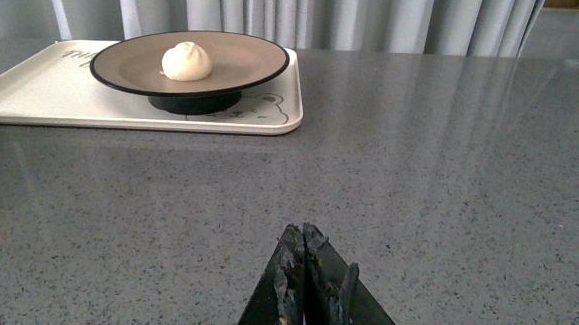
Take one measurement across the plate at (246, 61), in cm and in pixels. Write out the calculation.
Actual span ≈ 22.1 cm
Edge pixels: (90, 64), (287, 64)
Span in the image = 287 - 90 = 197 px
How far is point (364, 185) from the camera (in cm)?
34.5
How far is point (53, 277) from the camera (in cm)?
25.2
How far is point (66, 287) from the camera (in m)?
0.246
